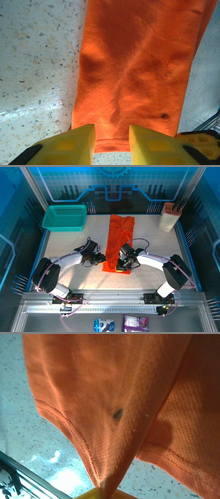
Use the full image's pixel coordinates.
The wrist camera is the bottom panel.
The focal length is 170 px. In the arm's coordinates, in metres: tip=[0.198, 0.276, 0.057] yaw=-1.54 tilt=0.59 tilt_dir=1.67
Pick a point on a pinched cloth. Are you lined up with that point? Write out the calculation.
Pinched cloth: at (106, 387)
Going straight down, the gripper lands at: (136, 459)
Offset right in the image: about -0.025 m
Offset up in the image: about 0.050 m
Image right, in the arm's axes = (cos(yaw), sin(yaw)) = (cos(-1.54), sin(-1.54)) = (0.031, -1.000)
Image up, in the arm's axes = (-sin(yaw), cos(yaw)) = (1.000, 0.031)
Move = offset right * image right + offset up * image up = -0.025 * (0.031, -1.000) + 0.050 * (1.000, 0.031) = (0.049, 0.027) m
Target = tip + move = (0.198, 0.276) + (0.049, 0.027) = (0.247, 0.303) m
Length of the move = sqrt(0.049^2 + 0.027^2) = 0.056 m
Lined up (within 0.02 m)? 0.056 >= 0.02, so no
